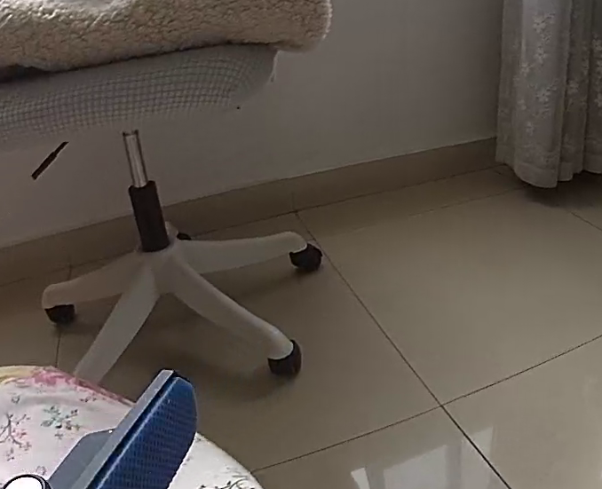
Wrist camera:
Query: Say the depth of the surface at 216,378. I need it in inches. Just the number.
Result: 34.3
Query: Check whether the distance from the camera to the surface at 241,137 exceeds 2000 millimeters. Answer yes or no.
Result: No.
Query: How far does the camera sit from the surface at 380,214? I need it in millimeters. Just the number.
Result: 1321
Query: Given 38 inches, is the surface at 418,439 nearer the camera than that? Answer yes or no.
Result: Yes.
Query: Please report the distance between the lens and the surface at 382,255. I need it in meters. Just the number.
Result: 1.154
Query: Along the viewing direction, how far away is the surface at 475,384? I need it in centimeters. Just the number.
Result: 77.6
